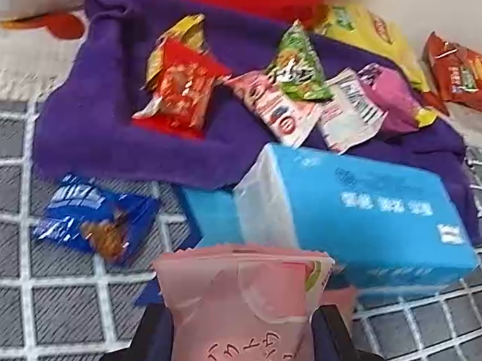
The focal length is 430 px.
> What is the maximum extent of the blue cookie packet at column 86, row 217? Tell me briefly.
Maybe 60 mm.
